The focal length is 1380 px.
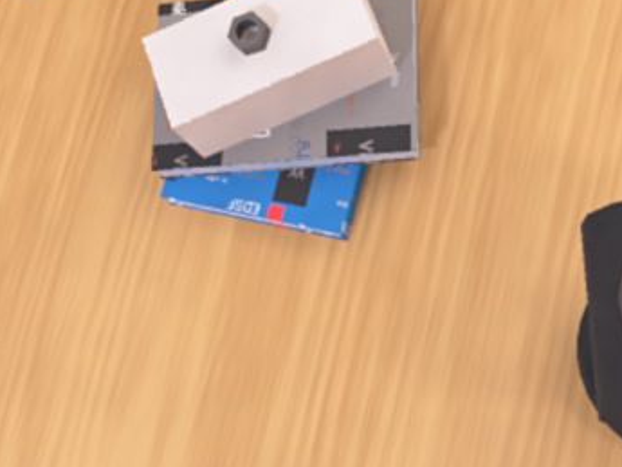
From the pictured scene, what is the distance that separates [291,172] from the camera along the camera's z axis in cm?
103.0

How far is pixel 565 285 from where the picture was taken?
0.98 m

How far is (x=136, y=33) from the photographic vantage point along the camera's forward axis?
1117mm

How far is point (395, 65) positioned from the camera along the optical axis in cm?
100.7

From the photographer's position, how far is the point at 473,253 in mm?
999

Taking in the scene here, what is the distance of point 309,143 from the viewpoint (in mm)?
1009

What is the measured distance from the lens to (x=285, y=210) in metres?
1.02

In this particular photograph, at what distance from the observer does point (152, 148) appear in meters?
1.04
